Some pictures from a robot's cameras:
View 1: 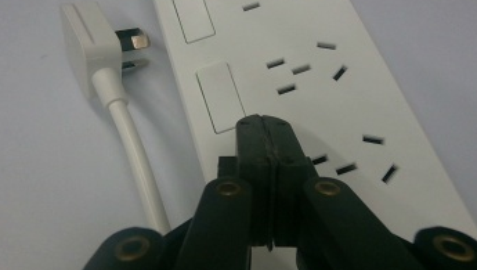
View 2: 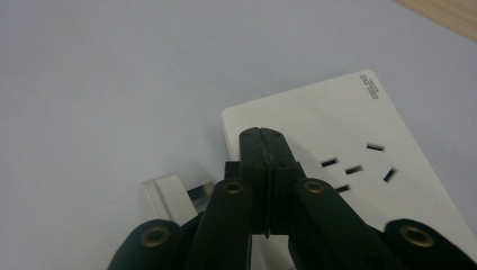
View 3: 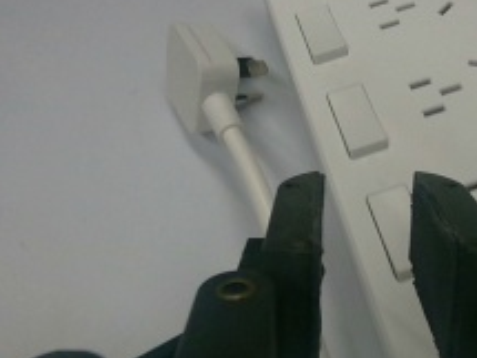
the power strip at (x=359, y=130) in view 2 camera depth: 117 millimetres
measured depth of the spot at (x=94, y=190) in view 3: 218 millimetres
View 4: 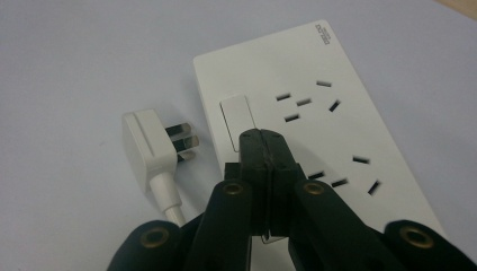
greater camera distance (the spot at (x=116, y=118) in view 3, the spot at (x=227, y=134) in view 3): the spot at (x=116, y=118) in view 3
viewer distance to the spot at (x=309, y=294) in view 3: 76 millimetres
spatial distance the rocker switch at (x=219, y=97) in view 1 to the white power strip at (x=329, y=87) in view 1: 45 millimetres
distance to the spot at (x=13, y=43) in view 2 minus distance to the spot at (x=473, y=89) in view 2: 42 millimetres
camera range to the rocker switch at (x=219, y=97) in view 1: 124 millimetres
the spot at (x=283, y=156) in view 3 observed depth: 199 millimetres
